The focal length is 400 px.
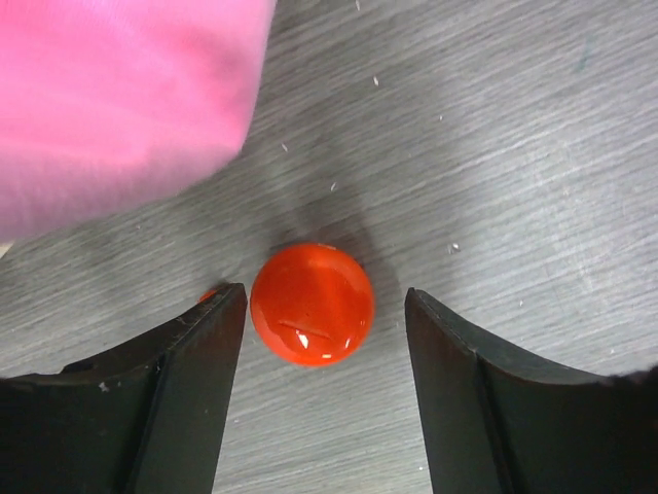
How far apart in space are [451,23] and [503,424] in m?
0.134

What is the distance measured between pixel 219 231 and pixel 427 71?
0.103 metres

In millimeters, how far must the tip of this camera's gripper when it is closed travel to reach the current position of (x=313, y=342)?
18

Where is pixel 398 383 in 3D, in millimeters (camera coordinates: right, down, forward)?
(30, 59, 175)

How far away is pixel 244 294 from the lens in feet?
0.492

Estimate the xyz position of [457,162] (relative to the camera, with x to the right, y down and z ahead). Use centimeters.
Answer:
(4.8, -3.3, 15.2)

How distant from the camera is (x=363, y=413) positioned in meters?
0.180

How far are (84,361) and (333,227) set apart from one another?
10.4 cm

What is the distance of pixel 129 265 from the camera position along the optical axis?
0.590 feet

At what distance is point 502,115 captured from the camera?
0.147 m

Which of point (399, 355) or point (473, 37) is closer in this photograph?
point (473, 37)

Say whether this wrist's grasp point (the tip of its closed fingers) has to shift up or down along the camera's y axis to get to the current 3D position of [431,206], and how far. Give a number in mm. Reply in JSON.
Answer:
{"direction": "up", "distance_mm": 33}

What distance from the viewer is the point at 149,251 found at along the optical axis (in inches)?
6.98

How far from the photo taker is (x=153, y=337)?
9.3 centimetres

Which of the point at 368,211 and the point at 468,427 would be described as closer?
the point at 468,427

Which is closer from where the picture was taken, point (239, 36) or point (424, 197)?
point (239, 36)

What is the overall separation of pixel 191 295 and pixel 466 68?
0.474 ft

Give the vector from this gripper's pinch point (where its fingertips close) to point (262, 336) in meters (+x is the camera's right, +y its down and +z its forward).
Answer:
(-0.023, 0.017, 0.006)

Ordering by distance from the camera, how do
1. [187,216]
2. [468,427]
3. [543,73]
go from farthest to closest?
1. [187,216]
2. [543,73]
3. [468,427]

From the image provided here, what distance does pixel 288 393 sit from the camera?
0.183 m

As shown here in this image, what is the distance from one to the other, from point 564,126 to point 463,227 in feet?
0.166

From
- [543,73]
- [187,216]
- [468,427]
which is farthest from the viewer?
[187,216]

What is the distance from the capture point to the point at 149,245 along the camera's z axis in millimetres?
177

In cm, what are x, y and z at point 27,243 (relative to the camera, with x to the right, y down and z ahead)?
(-14.0, -0.2, 18.4)

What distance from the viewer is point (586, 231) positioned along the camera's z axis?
0.496 ft

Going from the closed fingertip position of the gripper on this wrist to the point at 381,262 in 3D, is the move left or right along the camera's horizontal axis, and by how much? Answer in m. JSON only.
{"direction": "right", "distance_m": 0.024}

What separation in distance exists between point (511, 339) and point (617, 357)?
0.042 meters
